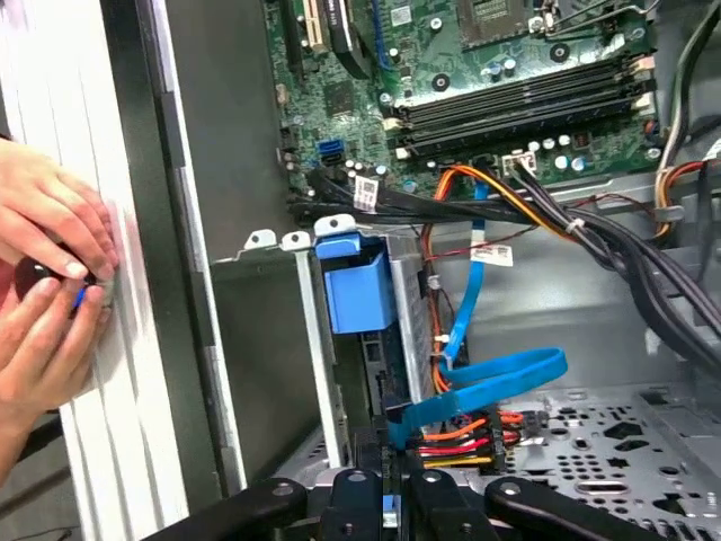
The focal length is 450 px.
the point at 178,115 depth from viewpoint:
18.6cm.
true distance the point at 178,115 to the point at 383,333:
12.5cm.
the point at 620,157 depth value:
27.6cm.
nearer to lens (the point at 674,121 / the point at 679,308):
The point at 679,308.
